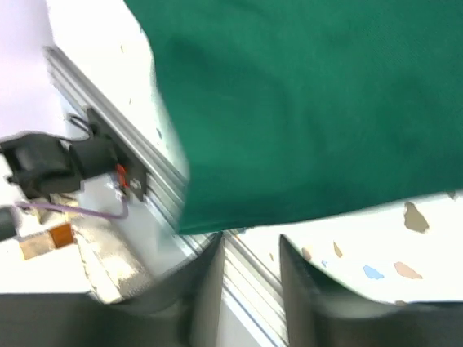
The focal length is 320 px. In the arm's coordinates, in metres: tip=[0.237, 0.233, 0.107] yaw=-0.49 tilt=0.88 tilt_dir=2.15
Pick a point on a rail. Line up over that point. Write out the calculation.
Rail: pixel (149, 175)
Going straight down, the gripper lands at: (360, 180)
Offset right in the image ≈ -0.324 m
Offset up in the image ≈ -0.102 m
Image right, in the arm's axes = (cos(yaw), sin(yaw)) = (cos(-0.49), sin(-0.49)) = (0.882, -0.471)
Image up, in the arm's axes = (-sin(yaw), cos(yaw)) = (0.471, 0.882)
Move = offset right × image right + offset up × image up = -0.324 × (0.882, -0.471) + (-0.102) × (0.471, 0.882) = (-0.334, 0.063) m
New position = tip + move = (0.237, 0.233) + (-0.334, 0.063) = (-0.097, 0.296) m
Length of the move = √((-0.334)² + 0.063²) = 0.340 m
Already lined up (within 0.02 m)? 0.340 ≥ 0.02, so no
